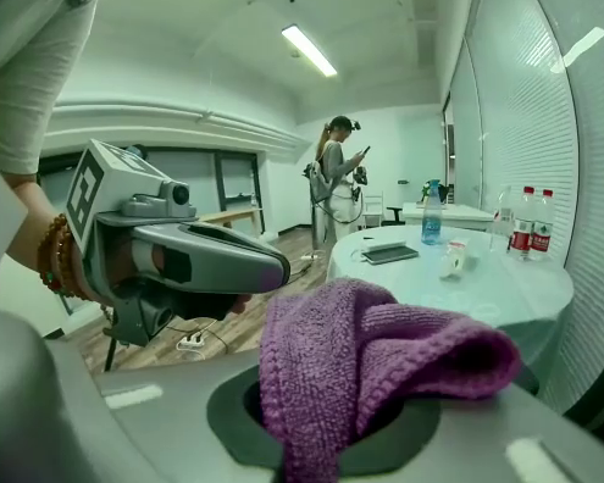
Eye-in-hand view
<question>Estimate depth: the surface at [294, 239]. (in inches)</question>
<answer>154.5in.</answer>
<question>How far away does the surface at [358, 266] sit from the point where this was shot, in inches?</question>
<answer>18.7in.</answer>
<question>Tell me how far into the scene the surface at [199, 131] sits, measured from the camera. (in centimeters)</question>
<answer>254.3cm.</answer>
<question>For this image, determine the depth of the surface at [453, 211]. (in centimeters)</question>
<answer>99.3cm.</answer>
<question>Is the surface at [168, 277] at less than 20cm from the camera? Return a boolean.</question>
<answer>True</answer>
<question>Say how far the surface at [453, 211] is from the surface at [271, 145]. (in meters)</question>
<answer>3.751m.</answer>
